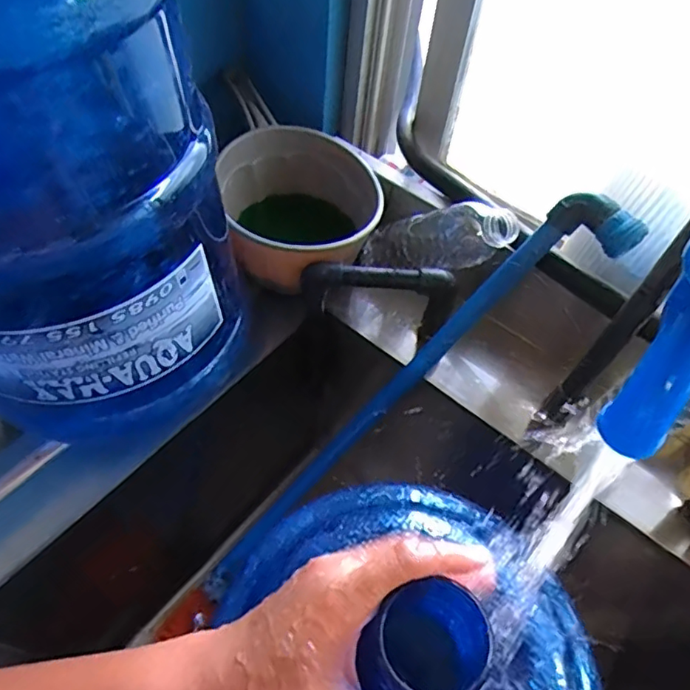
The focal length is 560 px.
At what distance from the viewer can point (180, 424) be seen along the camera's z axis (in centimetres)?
52.2

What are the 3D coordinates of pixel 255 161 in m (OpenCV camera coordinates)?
(-0.097, -0.201, 0.615)

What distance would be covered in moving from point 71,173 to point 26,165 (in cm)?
2.1

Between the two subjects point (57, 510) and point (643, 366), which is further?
point (57, 510)

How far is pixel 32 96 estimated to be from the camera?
0.259 metres

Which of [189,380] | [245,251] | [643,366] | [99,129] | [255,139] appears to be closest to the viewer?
[643,366]

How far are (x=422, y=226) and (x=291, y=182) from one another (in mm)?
173

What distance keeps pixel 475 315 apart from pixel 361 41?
30.9 cm

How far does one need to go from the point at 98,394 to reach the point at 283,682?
260mm

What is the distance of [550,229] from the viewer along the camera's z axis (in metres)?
0.469

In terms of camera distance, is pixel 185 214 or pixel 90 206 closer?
pixel 90 206

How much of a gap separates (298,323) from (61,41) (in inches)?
14.51

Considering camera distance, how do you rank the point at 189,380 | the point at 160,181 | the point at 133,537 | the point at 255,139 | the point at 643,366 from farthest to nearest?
1. the point at 133,537
2. the point at 255,139
3. the point at 189,380
4. the point at 160,181
5. the point at 643,366

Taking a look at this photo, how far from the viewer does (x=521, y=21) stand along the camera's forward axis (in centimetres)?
58.9

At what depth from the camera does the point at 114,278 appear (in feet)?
1.175

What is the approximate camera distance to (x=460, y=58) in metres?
0.606

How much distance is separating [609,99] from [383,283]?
36.6 centimetres

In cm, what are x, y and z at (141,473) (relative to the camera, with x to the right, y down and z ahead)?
(-18.4, 11.7, 50.9)

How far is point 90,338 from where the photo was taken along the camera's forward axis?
0.383 meters

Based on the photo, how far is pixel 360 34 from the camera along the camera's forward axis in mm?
571

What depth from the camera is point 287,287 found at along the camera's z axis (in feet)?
1.898

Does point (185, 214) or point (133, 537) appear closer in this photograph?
point (185, 214)

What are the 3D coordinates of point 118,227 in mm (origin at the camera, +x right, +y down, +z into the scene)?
(-138, -72, 341)
